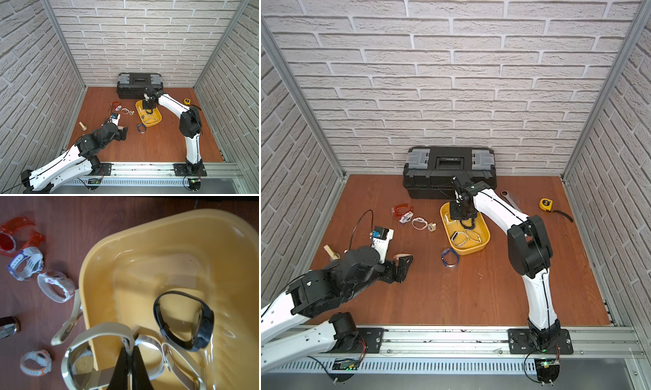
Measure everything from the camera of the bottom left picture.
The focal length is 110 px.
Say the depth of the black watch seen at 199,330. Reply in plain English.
The black watch seen at 199,330 sits about 11.7 cm away.
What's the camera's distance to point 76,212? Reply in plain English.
Roughly 17.9 cm.
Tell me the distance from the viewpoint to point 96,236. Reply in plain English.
Approximately 17.5 cm.
